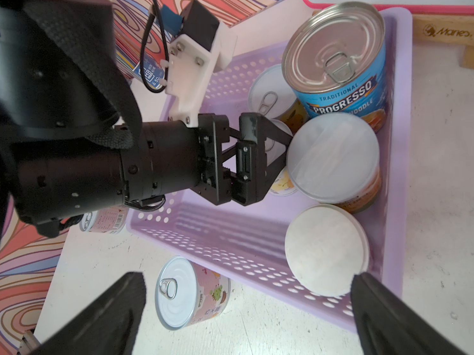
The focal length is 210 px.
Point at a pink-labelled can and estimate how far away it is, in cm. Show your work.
Pixel: (187, 294)
Edges: (156, 285), (219, 312)
Span in pixels = √((219 - 156)² + (312 - 285)²) = 69 px
Real span ≈ 8.9 cm
Distance from the camera = focal length · real span / span in pixels = 210 · 8.9 / 69 = 27.1 cm
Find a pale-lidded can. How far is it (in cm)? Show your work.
Pixel: (327, 247)
Edges: (299, 282), (353, 216)
Span in pixels = √((353 - 299)² + (282 - 216)²) = 85 px
Real span ≈ 6.7 cm
Distance from the camera = focal length · real span / span in pixels = 210 · 6.7 / 85 = 16.6 cm
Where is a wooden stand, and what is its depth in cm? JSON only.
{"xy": [465, 36], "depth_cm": 19.1}
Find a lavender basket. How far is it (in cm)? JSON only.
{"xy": [220, 237], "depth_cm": 32.8}
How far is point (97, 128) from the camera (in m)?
0.123
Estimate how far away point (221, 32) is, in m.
0.187
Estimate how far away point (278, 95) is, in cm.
27.5
